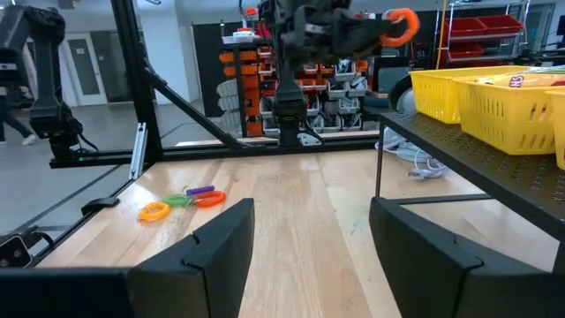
(1) Distance the end effector must still advance to draw level with the yellow basket located at x=505, y=111?
Solution: It's 13.3 centimeters.
(2) Find the gripper displacement, left-right and up-down in the camera view, that aligns it with the yellow basket located at x=505, y=111.
Solution: Shift it 17.0 centimeters to the right and 1.2 centimeters up.
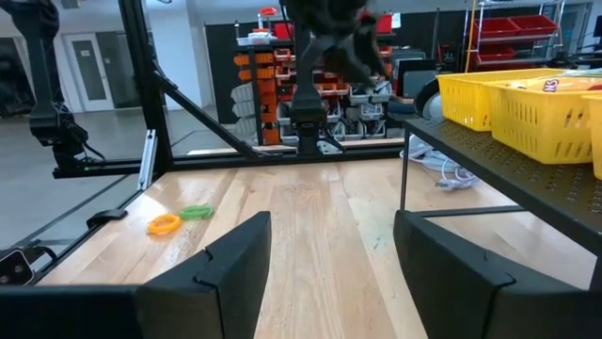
(3) Distance the end effector must still advance to draw level with the yellow basket located at x=540, y=119?
Solution: It's 13.2 centimeters.
(4) Find the gripper displacement, left-right and up-down in the camera view, that aligns it with the yellow basket located at x=540, y=119.
Solution: Shift it 17.1 centimeters to the right and 1.2 centimeters up.
